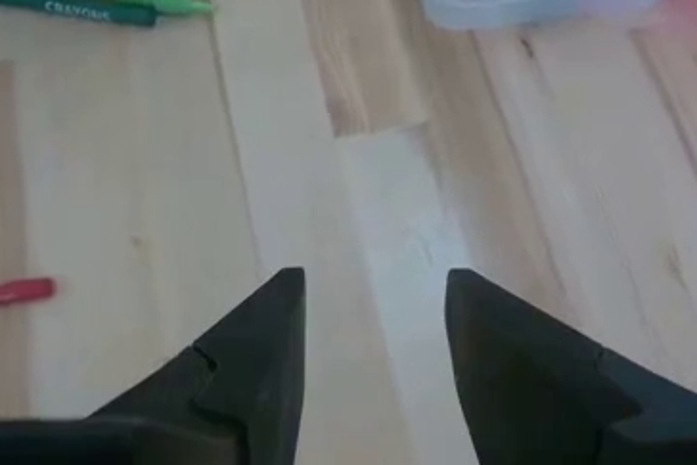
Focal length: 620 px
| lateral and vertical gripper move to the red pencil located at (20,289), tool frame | left by 133 mm, down by 72 mm |
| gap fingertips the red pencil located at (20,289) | 197 mm |
